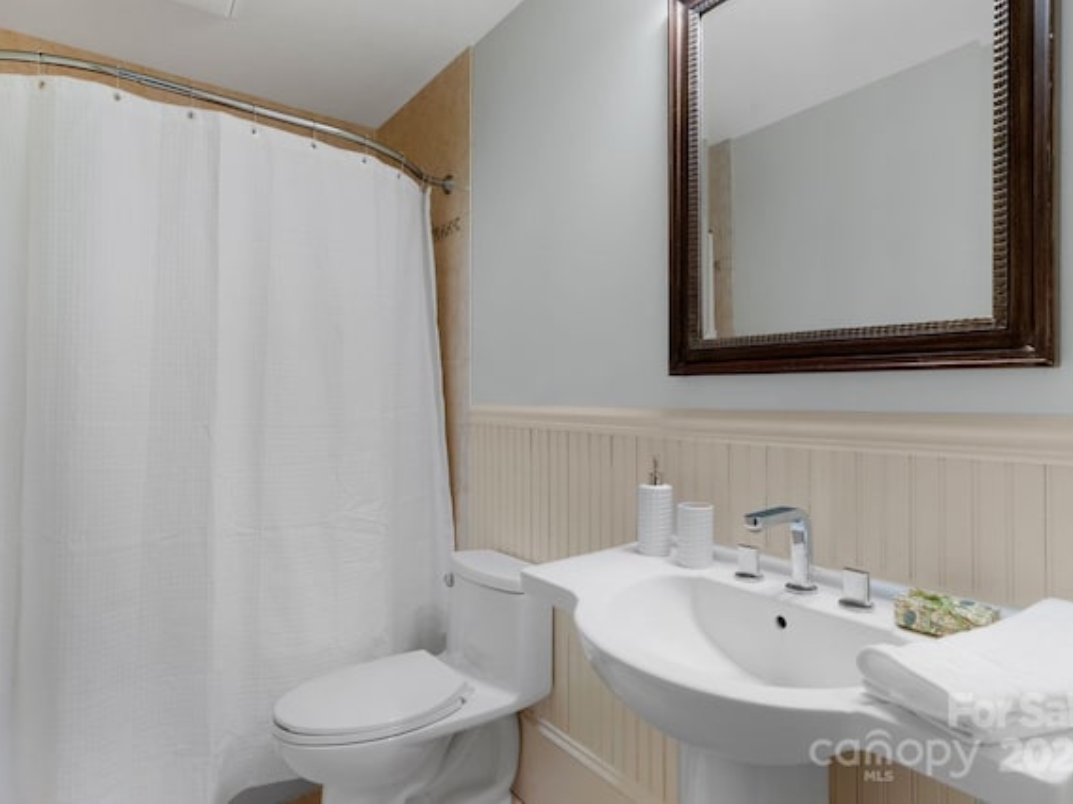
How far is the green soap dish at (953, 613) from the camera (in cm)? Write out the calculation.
Edges: (897, 597), (998, 619)
Physical size ≈ 13.9 cm
Apparent size = √((998 − 897)² + (619 − 597)²) = 103 px
Focal length ≈ 600 px
Distance from the camera = focal length × physical size ÷ apparent size = 600 × 13.9 ÷ 103 = 81.0 cm
